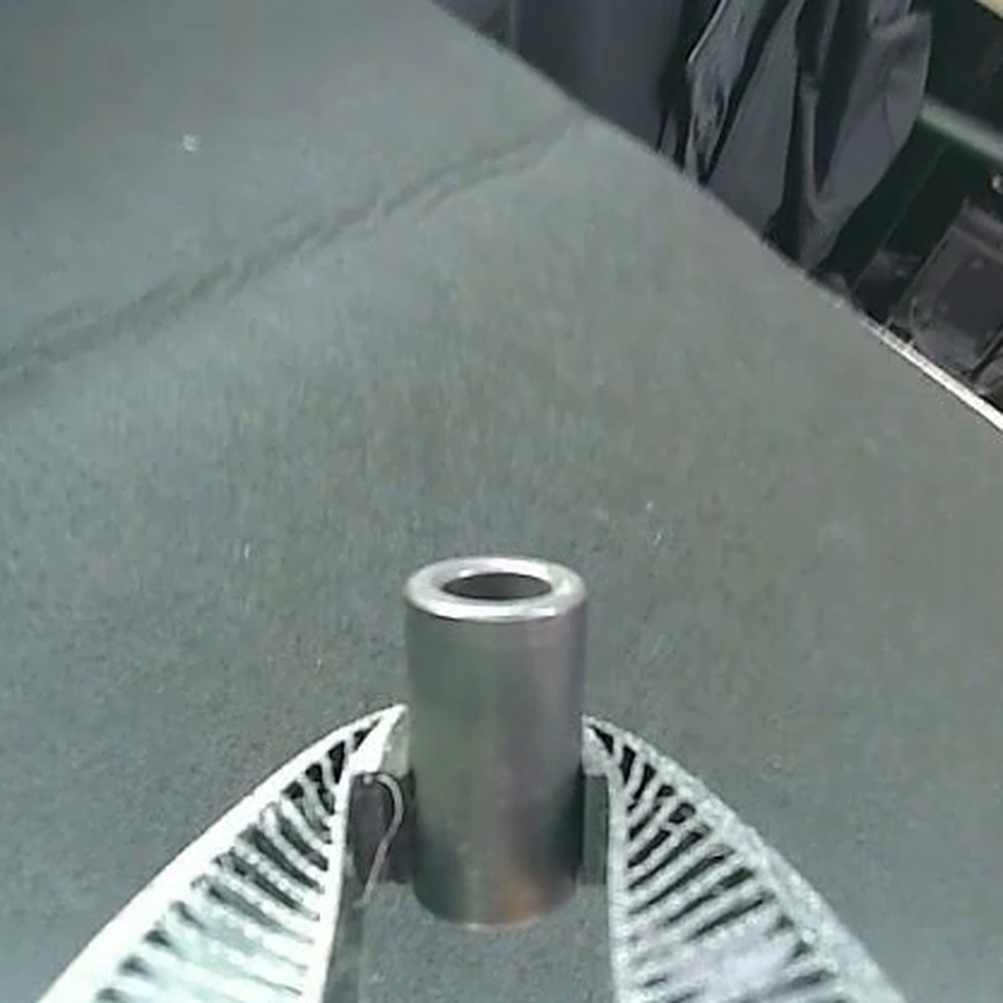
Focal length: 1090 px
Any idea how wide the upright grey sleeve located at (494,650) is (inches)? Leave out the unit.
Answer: 0.7
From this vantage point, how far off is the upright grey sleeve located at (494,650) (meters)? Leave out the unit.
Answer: 0.114
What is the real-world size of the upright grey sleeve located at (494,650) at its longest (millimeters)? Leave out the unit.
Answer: 42
